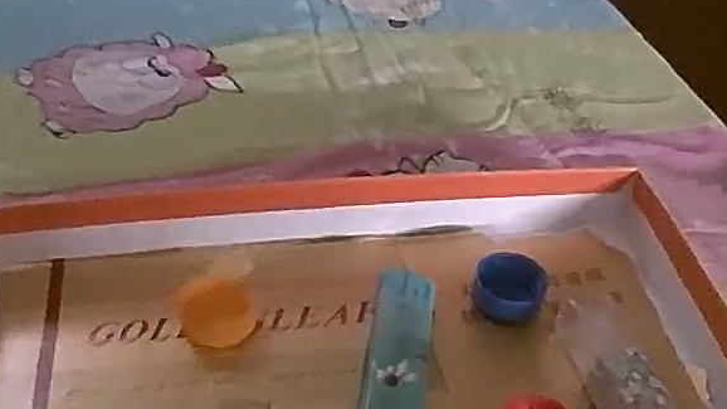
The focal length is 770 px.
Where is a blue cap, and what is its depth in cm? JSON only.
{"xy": [507, 290], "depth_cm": 31.1}
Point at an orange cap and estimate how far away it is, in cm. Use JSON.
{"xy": [215, 315], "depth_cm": 28.4}
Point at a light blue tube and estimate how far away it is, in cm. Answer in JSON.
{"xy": [398, 359], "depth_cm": 27.3}
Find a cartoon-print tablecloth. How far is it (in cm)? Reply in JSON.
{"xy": [291, 61], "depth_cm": 44.6}
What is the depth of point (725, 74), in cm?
86.4
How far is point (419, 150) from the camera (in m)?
0.39
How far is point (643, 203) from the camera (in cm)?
33.9
